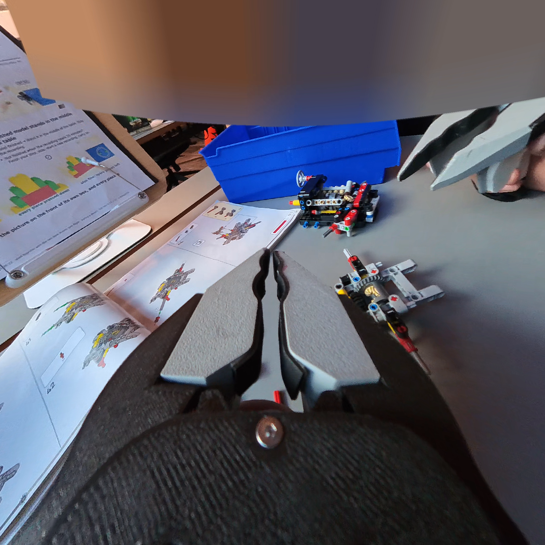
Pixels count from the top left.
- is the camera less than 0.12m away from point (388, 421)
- yes
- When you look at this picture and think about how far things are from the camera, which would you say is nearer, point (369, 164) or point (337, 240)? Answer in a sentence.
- That's point (337, 240).
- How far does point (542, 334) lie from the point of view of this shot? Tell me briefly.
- Approximately 0.156m.
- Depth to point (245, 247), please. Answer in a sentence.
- It's 0.318m away.
